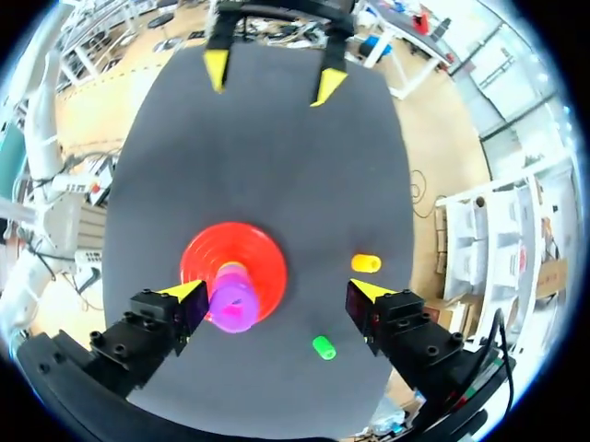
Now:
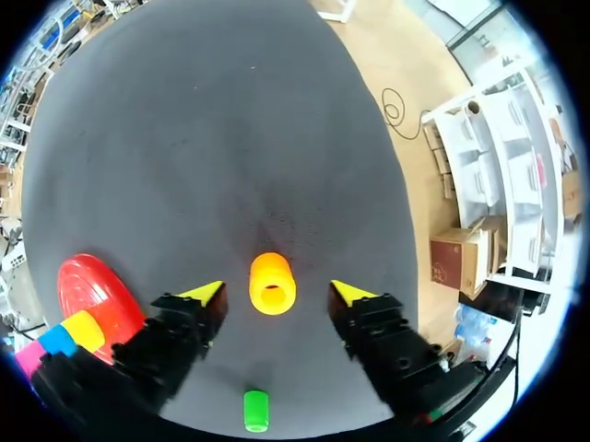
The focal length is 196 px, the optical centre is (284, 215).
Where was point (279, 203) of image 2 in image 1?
[372, 237]
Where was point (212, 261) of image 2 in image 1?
[341, 254]
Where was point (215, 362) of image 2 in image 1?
[315, 311]
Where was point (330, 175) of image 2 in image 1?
[390, 232]
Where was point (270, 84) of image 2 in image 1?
[379, 184]
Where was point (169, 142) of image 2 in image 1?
[334, 192]
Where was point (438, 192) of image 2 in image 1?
[431, 267]
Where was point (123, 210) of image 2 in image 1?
[300, 213]
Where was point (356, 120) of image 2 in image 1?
[405, 211]
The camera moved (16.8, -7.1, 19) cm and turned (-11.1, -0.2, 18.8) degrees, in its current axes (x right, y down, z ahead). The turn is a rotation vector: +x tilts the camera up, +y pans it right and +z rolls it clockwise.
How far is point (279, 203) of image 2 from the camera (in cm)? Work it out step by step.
Same point in image 1: (372, 237)
Lens distortion: too large to triangulate
Estimated depth ≈ 15.5 cm
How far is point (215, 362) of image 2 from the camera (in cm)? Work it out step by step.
Same point in image 1: (315, 311)
Lens distortion: too large to triangulate
Estimated depth ≈ 14.8 cm
